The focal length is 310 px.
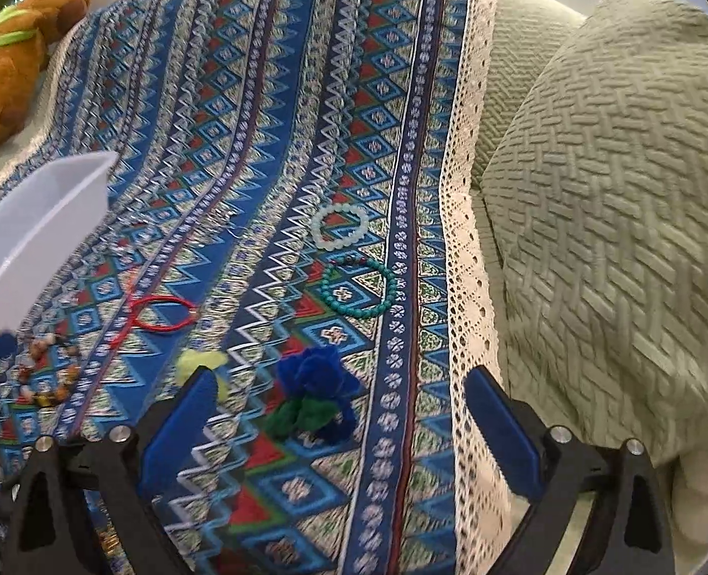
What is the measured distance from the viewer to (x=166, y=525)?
10.6 cm

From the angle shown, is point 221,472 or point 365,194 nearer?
point 221,472

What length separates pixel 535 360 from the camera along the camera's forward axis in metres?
0.17

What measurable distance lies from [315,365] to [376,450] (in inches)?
2.45

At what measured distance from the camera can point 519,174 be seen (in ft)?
0.72

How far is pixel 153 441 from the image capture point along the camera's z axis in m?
0.06

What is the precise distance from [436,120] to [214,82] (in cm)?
29.2

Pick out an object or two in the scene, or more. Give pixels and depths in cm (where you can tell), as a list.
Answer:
- blue-and-green fuzzy flower (314,394): 14.8 cm
- multicoloured stone-bead bracelet (46,372)
- teal beaded bracelet (358,287)
- pale mint beaded bracelet (341,227)
- white rectangular plastic tray (24,247)

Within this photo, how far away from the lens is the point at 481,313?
23.4 cm

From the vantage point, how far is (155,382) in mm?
166

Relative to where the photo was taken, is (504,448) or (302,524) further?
(302,524)

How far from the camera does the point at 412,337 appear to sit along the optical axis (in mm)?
213

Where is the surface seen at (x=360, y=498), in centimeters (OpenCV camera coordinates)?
(0.5, 11.1, 13.6)

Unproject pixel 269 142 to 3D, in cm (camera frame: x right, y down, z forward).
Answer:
(-10.3, -18.0, 34.5)

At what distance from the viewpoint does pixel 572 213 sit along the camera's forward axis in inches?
5.90

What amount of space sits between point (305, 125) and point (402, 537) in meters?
0.40

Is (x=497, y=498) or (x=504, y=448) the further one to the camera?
(x=497, y=498)

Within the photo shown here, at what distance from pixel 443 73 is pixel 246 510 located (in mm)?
441
